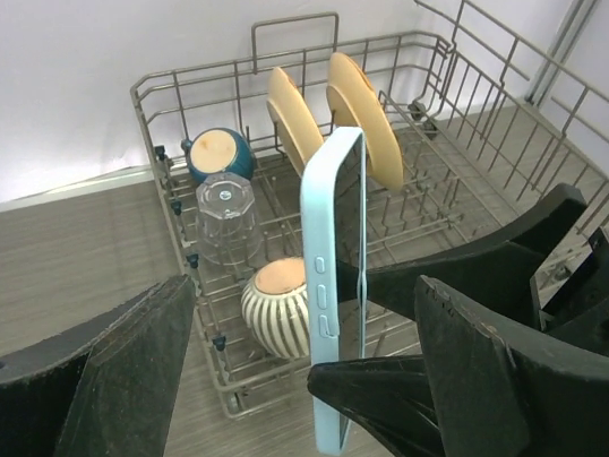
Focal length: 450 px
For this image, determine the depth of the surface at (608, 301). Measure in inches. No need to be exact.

5 inches

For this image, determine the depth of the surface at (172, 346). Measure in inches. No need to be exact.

5 inches

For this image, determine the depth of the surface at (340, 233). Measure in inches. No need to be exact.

8 inches

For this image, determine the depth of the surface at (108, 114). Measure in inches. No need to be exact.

25 inches

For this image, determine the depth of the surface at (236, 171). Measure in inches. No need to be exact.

22 inches

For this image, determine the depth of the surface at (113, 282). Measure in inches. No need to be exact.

23 inches

